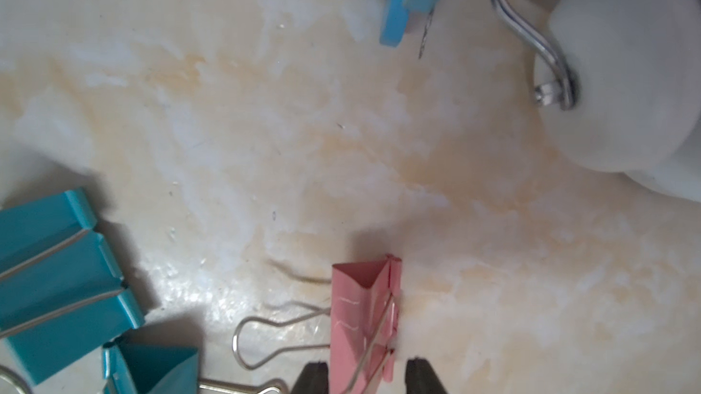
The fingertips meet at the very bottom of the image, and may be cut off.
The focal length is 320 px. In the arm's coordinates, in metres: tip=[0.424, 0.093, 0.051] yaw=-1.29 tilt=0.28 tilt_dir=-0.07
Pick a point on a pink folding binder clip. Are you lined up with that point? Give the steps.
Pink folding binder clip: pixel (363, 318)
Where the gripper would land: (361, 361)
Error right in the image ≈ 0.001 m
Error up in the image ≈ 0.013 m
Image right, in the arm's axes = (cos(yaw), sin(yaw)) = (cos(-1.29), sin(-1.29)) = (0.277, -0.961)
Image up, in the arm's axes = (-sin(yaw), cos(yaw)) = (0.961, 0.277)
Move = error right · image right + error up · image up = 0.001 · (0.277, -0.961) + 0.013 · (0.961, 0.277) = (0.013, 0.003) m
Goal = tip + move = (0.424, 0.093) + (0.013, 0.003) = (0.437, 0.096) m
Length of the move = √(0.013² + 0.003²) = 0.013 m
Lined up (within 0.02 m)? 0.013 < 0.02, so yes
